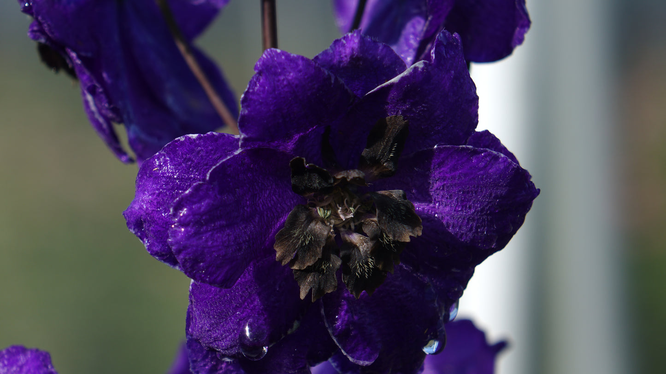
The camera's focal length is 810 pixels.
What's the span of the hairy flower part @ (x=348, y=219) along its longest direction (cm)?
around 2.3 centimeters
How wide is the hairy flower part @ (x=348, y=219) where the fingers would close on it (cm)?
around 1.4 centimeters
I'd like to know the distance between the hairy flower part @ (x=348, y=219) and the small dark petal @ (x=360, y=264). Use cm.
around 0.6 centimeters
